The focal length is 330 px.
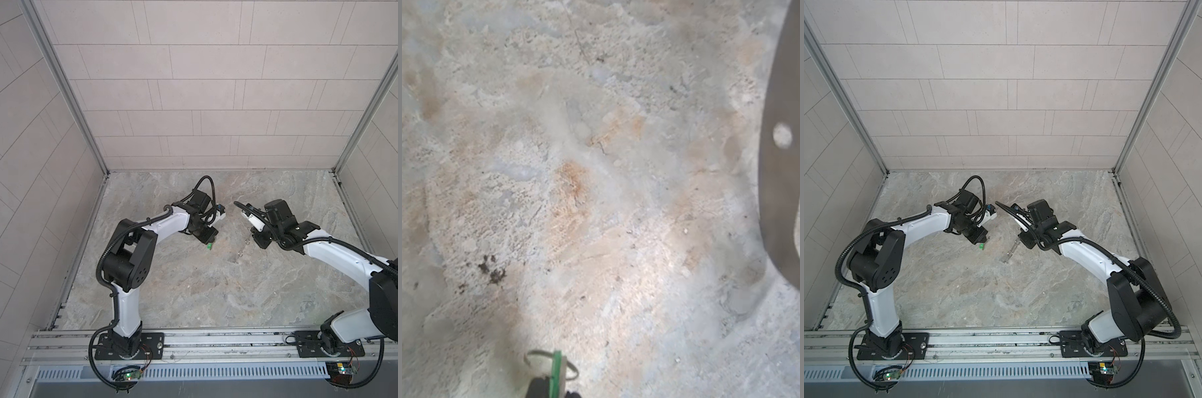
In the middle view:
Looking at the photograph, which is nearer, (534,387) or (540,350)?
(534,387)

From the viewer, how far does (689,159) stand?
15.2 centimetres

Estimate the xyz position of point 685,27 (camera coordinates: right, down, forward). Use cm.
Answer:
(3.3, -6.7, 14.9)

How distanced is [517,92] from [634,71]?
49mm

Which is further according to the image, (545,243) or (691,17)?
(691,17)

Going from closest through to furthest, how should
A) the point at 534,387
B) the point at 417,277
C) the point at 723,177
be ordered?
the point at 534,387
the point at 417,277
the point at 723,177

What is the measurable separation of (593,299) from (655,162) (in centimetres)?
5.9

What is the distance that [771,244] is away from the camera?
0.556ft

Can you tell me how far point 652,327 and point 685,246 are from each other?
1.39 inches

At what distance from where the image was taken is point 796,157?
0.173m

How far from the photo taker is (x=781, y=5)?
16.7cm

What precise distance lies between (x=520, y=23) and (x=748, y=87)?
103 mm

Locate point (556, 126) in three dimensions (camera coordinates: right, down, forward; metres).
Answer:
(-0.018, -0.026, 0.129)

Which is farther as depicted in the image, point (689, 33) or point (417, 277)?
point (689, 33)

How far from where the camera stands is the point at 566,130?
0.430 ft

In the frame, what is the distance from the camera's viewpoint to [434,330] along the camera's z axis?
4.50 inches

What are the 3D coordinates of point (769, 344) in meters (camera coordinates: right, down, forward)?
(0.076, 0.063, 0.172)

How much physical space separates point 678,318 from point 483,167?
0.103 meters

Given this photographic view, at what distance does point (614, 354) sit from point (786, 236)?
0.312ft

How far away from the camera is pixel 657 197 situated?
14.7 centimetres

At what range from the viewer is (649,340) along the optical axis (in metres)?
0.148

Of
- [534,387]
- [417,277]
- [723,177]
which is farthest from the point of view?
[723,177]

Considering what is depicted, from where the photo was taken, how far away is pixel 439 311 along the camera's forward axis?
0.377 feet
